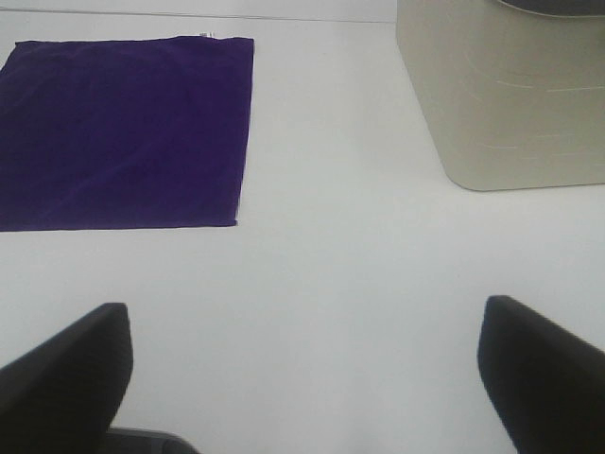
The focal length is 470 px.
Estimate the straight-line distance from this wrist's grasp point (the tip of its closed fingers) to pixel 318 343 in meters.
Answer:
0.255

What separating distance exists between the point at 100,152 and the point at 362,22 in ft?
1.321

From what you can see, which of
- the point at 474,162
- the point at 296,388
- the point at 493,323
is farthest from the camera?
the point at 474,162

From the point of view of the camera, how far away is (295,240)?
1.398ft

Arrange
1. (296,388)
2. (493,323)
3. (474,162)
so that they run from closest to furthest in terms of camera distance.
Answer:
(493,323) < (296,388) < (474,162)

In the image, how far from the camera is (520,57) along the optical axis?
347 millimetres

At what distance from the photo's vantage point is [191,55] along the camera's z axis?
1.980 feet

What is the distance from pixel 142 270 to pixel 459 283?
0.885 feet

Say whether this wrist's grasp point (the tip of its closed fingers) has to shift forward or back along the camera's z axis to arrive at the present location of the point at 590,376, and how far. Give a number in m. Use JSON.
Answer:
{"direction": "back", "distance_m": 0.040}

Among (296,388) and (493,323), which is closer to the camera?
(493,323)

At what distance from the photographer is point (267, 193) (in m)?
0.462

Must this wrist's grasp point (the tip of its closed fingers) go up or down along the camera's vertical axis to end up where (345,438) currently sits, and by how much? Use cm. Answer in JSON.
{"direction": "down", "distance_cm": 12.3}

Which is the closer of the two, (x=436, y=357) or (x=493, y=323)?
(x=493, y=323)

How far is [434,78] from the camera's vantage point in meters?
0.480

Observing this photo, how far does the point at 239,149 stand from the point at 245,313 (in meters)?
0.190

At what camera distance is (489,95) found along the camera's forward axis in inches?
14.96

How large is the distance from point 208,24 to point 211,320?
460mm

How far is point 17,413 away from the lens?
0.245 ft

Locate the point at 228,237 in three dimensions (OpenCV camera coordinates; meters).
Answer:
(-0.068, 0.025, 0.428)

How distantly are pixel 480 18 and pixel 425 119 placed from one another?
18.1 centimetres

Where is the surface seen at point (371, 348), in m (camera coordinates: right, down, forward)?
(0.052, 0.106, 0.363)

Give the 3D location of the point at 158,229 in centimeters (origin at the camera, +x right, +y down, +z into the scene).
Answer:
(-13.2, 1.7, 43.3)

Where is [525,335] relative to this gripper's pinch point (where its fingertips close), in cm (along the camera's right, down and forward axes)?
(4.6, -0.5, -2.1)

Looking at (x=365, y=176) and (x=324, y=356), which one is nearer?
(x=324, y=356)

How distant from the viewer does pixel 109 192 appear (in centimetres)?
45.9

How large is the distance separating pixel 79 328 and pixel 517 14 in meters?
0.335

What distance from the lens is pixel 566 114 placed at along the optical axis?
1.288 ft
